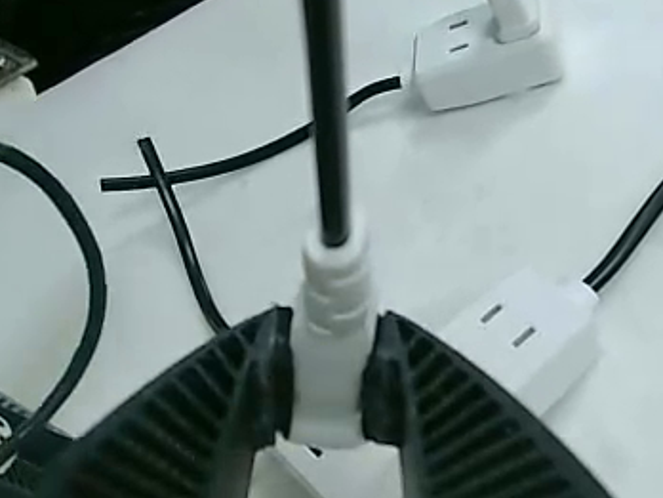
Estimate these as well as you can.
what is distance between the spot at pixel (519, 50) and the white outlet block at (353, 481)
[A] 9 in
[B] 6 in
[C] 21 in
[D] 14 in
B
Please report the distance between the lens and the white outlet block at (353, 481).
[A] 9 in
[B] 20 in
A
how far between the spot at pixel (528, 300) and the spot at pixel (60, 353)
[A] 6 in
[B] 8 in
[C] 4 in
B
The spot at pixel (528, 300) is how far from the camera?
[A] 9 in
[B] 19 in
A
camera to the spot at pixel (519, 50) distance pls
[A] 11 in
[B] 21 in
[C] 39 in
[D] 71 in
A
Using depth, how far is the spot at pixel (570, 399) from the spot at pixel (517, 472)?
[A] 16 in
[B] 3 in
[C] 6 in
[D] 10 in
C
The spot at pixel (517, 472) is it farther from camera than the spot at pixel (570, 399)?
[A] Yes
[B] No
B
